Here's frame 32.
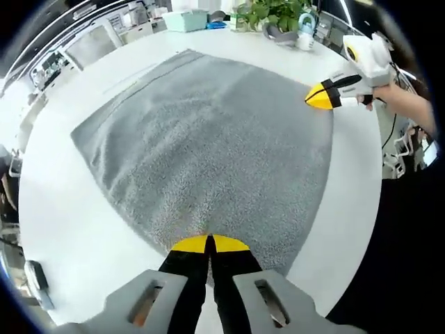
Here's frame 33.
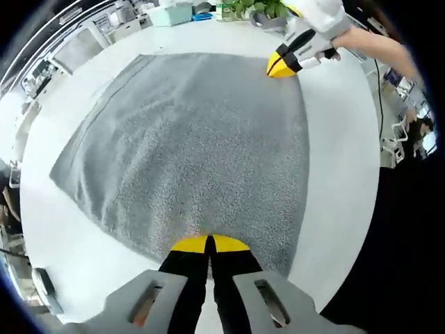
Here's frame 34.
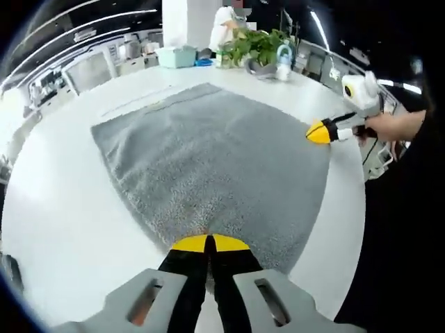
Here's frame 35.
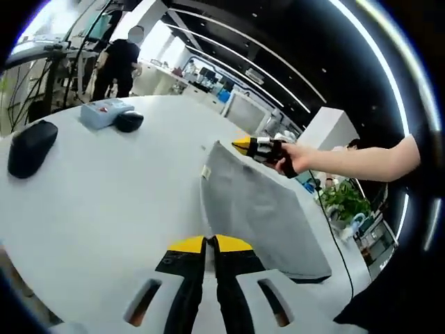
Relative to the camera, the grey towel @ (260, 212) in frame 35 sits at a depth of 0.274 m.
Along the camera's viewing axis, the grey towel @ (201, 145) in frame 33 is 0.154 m out.
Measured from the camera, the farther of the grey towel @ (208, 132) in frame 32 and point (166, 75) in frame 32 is point (166, 75) in frame 32.
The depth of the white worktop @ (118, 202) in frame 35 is 0.133 m.
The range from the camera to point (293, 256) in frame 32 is 0.108 m.
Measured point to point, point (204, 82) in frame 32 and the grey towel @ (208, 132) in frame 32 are 0.115 m apart.
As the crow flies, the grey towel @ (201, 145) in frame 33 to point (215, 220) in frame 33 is 0.078 m.
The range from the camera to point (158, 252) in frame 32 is 0.112 m.
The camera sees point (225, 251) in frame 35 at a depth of 0.083 m.
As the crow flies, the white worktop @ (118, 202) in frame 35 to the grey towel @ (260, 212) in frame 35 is 0.247 m.
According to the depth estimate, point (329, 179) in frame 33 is 0.138 m from the camera.
